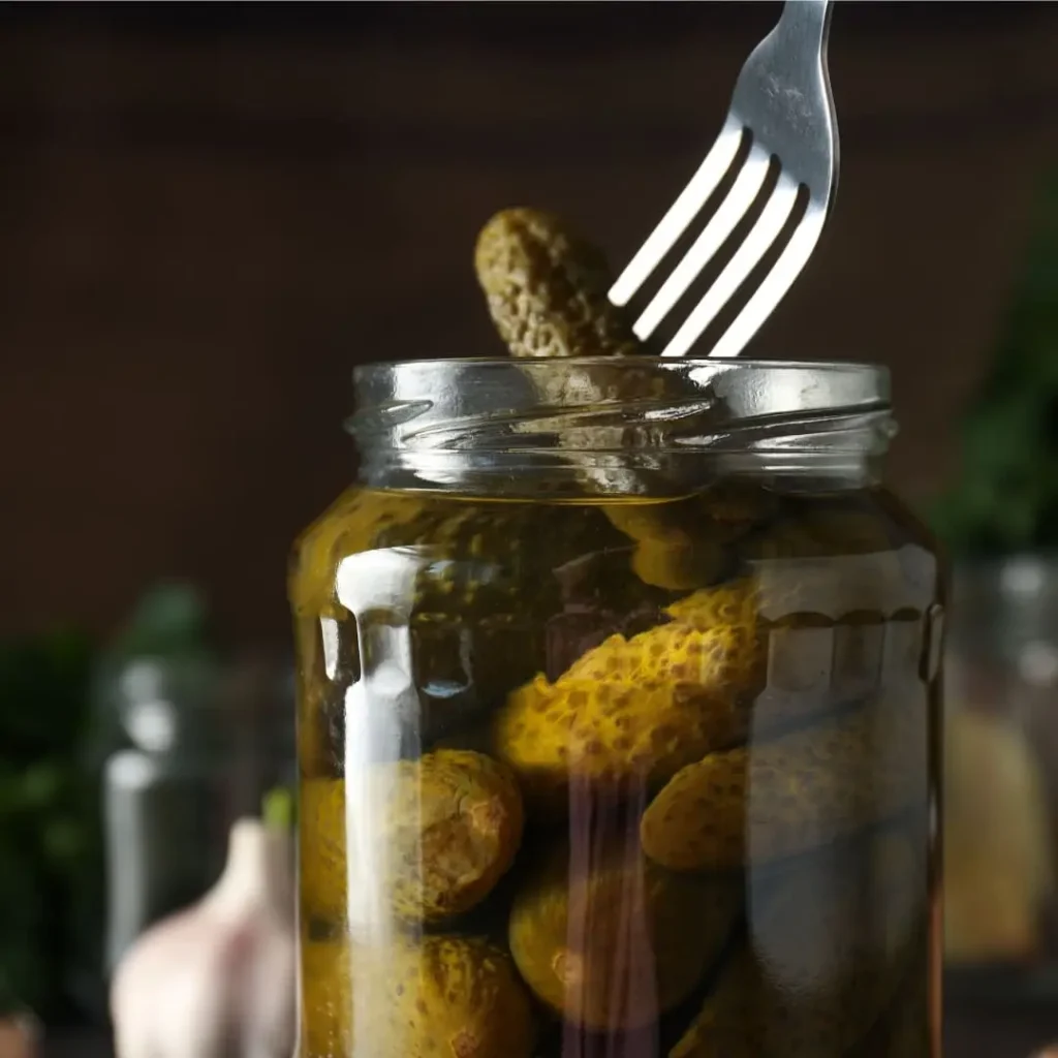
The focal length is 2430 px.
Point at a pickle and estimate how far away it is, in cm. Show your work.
Location: (790, 789)
Opposite edges: (645, 842), (926, 743)
Size in the image = √((926 - 645)² + (842 - 743)²) = 298 px
Actual size ≈ 4.2 cm
Distance from the camera = focal length × actual size / size in the image = 2430 × 4.2 / 298 = 34.2 cm
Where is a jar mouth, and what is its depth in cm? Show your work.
Location: (618, 411)
Opposite edges: (355, 411), (889, 407)
Size in the image = √((889 - 355)² + (411 - 407)²) = 534 px
Actual size ≈ 7.6 cm
Distance from the camera = focal length × actual size / size in the image = 2430 × 7.6 / 534 = 34.6 cm
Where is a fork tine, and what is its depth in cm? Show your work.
Location: (708, 240)
Opposite edges: (641, 338), (767, 153)
Size in the image = √((767 - 641)² + (338 - 153)²) = 224 px
Actual size ≈ 3.4 cm
Distance from the camera = focal length × actual size / size in the image = 2430 × 3.4 / 224 = 36.9 cm
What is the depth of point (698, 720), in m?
0.333
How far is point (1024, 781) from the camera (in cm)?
54.6
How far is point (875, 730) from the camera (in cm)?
34.7
